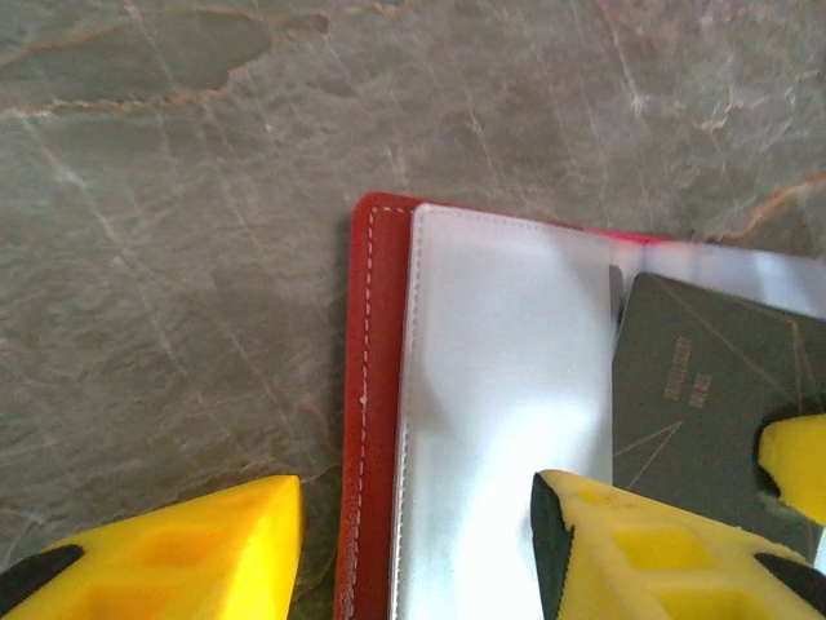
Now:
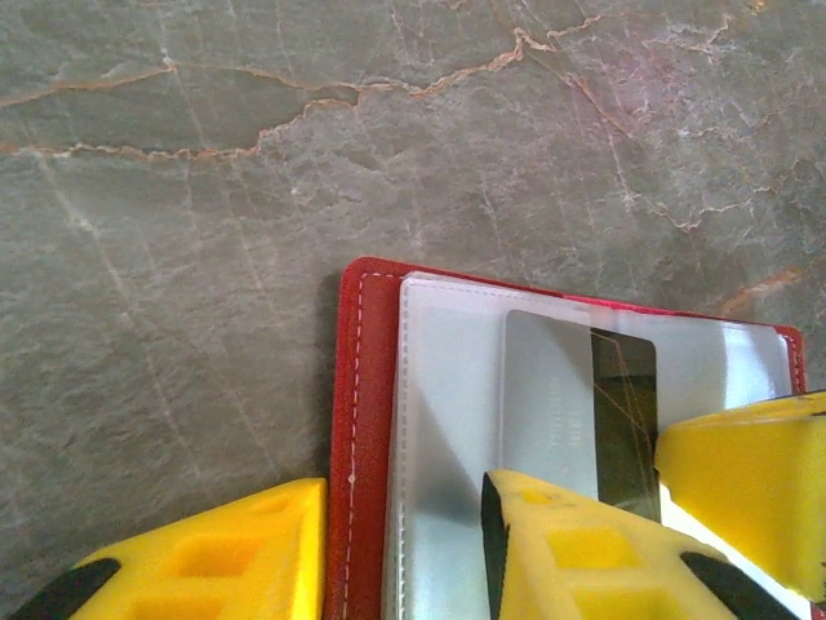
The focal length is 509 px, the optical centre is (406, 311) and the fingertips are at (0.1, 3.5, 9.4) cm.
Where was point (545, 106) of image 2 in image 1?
[536, 10]
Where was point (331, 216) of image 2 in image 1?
[308, 149]
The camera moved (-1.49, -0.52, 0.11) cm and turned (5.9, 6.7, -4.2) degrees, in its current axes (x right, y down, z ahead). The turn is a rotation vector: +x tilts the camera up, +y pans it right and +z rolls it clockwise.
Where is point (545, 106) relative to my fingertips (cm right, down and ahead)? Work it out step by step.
In image 1: (536, 10)
Lens distortion: small
With the camera's turn undone = (536, 10) rotated by (-5.9, -6.7, 4.2) degrees = (487, 90)
Shift in x = 487 - 545 = -58 px
Pixels from centre = 487 - 406 = 81 px
Depth = (focal length * move right - pixels from centre * move ahead) / shift = (509 * (-1.49) - 81 * 0.11) / (-58) = (-758.41 - 8.91) / (-58) = -767.32 / (-58) = 13.2 cm
Right of the camera = (x - centre x) * depth / focal length = (545 - 406) * 13.2 / 509 = 3.6 cm
Down from the camera = (y - centre y) * depth / focal length = (106 - 311) * 13.2 / 509 = -5.3 cm
From the fingertips = (right, down, depth) - fingertips = (3.6, -5.3, 13.2) - (0.1, 3.5, 9.4) = (3.5, -8.8, 3.8) cm
Between the fingers? no
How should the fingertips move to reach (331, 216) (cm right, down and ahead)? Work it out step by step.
In image 1: (308, 149)
Lens distortion: small
With the camera's turn undone = (308, 149) rotated by (-5.9, -6.7, 4.2) degrees = (259, 193)
Shift in x = 259 - 331 = -72 px
Pixels from centre = 259 - 406 = -147 px
Depth = (focal length * move right - pixels from centre * move ahead) / shift = (509 * (-1.49) - (-147) * 0.11) / (-72) = (-758.41 - (-16.17)) / (-72) = -742.24 / (-72) = 10.3 cm
Right of the camera = (x - centre x) * depth / focal length = (331 - 406) * 10.3 / 509 = -1.5 cm
Down from the camera = (y - centre y) * depth / focal length = (216 - 311) * 10.3 / 509 = -1.9 cm
From the fingertips = (right, down, depth) - fingertips = (-1.5, -1.9, 10.3) - (0.1, 3.5, 9.4) = (-1.6, -5.4, 0.9) cm
Between the fingers? no
